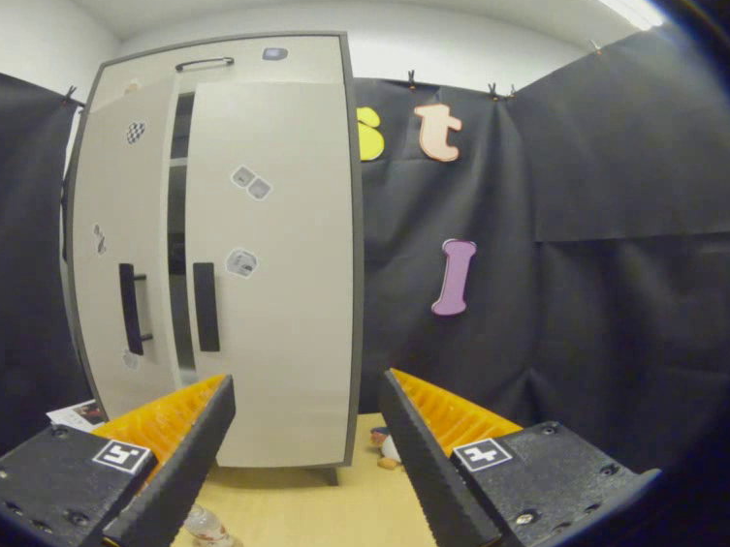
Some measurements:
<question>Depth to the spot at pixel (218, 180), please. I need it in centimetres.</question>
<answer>~41.0 cm.</answer>
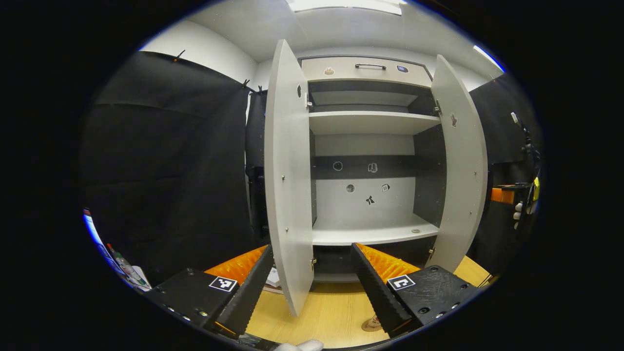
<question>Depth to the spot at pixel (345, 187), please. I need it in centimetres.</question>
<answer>~68.3 cm.</answer>
